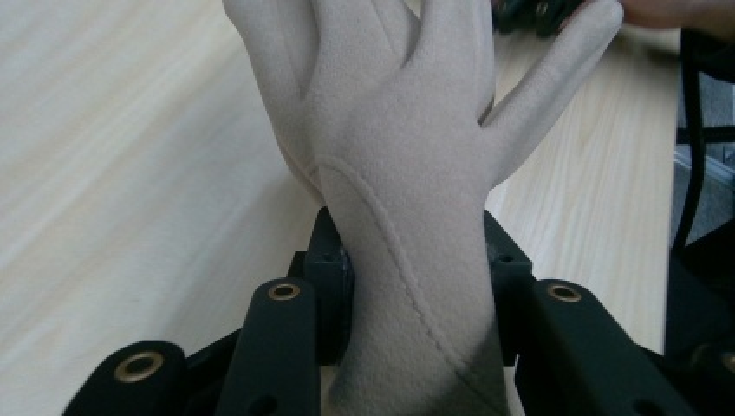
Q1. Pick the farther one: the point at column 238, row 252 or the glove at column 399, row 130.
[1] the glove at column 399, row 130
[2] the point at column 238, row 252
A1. [2]

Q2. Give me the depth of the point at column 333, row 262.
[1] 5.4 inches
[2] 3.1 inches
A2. [2]

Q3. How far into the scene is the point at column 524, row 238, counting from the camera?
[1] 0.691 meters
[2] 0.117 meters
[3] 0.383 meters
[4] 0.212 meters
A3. [4]

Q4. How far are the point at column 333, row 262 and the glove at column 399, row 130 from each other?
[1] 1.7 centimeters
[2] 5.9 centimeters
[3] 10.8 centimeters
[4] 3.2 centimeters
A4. [4]

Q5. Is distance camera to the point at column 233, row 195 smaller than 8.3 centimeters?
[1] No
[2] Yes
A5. [1]

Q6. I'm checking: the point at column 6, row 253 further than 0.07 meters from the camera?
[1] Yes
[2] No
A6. [1]

